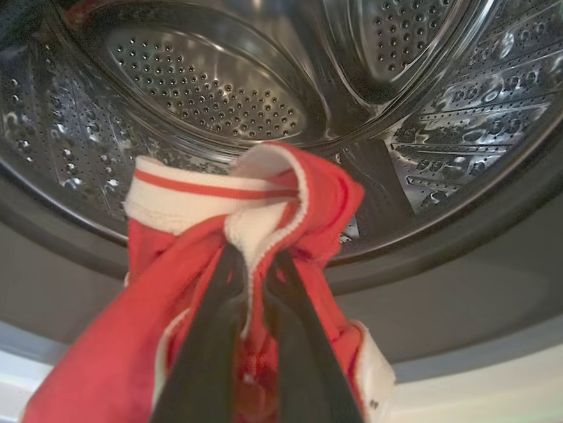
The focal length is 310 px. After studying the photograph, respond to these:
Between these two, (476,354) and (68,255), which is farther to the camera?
(68,255)

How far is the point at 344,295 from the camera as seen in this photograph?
212 millimetres

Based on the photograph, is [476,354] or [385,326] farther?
[385,326]

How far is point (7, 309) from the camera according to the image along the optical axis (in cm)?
14.3

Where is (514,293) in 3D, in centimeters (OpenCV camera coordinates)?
(10.3, 3.6, 14.4)

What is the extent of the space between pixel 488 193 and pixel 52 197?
262 millimetres

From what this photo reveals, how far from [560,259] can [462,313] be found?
0.048 metres

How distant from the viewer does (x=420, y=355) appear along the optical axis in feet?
0.536

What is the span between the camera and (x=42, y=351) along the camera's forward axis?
0.499 feet

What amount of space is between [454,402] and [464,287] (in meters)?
0.092

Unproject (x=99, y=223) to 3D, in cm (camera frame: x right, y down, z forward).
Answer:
(-12.5, 0.8, 21.0)

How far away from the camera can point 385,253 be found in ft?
0.713

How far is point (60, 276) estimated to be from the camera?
0.173 meters

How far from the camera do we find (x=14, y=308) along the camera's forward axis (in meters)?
0.146

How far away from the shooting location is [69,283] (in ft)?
0.574

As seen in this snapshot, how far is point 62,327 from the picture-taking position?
159mm

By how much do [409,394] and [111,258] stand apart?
0.689 ft

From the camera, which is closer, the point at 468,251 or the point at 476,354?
the point at 476,354

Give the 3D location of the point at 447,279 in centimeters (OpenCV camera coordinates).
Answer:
(8.9, 3.6, 17.5)

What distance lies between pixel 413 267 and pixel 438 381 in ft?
0.213
